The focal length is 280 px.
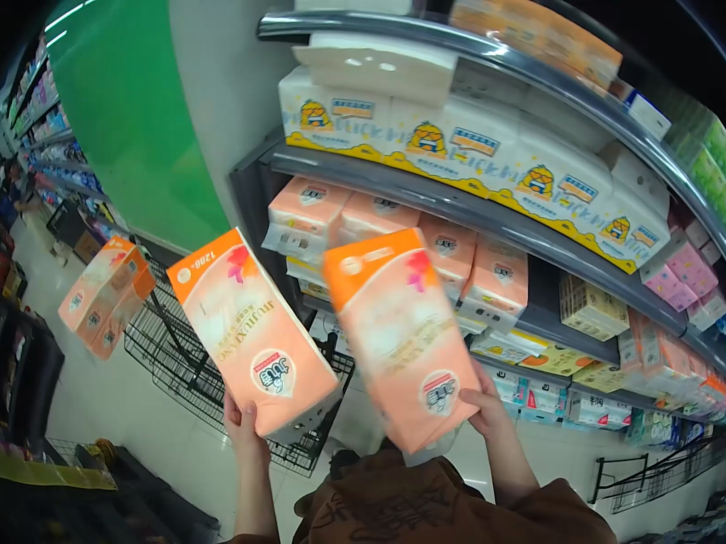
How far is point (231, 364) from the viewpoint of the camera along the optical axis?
1.179 feet

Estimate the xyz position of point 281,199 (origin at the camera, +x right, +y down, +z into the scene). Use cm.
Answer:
(-18.4, -16.4, 59.8)

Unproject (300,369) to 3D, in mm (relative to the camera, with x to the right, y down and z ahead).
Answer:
(-93, 142, 386)

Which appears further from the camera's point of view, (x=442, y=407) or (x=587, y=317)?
(x=587, y=317)

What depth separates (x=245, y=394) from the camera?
34.9 cm

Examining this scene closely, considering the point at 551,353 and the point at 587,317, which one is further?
the point at 551,353

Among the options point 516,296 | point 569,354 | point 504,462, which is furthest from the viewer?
point 569,354

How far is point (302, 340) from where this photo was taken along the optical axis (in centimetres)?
40.4

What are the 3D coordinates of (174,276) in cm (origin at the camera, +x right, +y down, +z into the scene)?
(-31.7, 0.2, 39.2)

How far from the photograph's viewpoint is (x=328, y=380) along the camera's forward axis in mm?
392

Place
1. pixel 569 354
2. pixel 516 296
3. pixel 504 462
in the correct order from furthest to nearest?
pixel 569 354 > pixel 516 296 > pixel 504 462

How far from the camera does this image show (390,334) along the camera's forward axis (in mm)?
373

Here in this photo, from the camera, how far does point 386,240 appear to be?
1.359 feet

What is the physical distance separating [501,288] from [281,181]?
0.582 metres

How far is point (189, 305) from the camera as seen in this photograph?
0.377 metres

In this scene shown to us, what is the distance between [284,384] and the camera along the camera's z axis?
1.218ft

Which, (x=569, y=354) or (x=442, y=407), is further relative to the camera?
(x=569, y=354)

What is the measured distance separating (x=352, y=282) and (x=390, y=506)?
1.100 feet

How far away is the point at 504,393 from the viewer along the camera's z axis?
4.297ft

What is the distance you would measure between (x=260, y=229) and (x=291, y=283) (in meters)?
0.350

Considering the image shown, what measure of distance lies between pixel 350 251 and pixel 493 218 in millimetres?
293

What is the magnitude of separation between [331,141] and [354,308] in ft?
1.044

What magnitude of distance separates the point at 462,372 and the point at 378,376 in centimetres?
13.6
